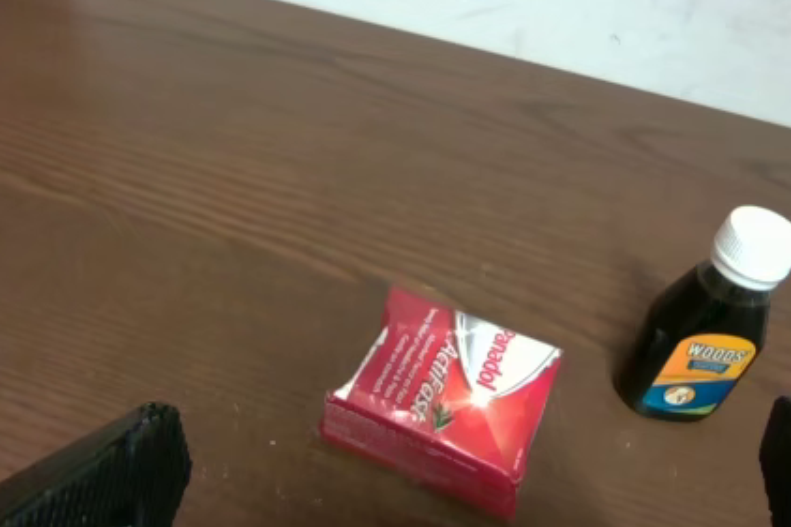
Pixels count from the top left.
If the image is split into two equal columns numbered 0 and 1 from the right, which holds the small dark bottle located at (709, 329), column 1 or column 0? Column 0.
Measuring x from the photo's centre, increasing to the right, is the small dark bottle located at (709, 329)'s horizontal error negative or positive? Positive.
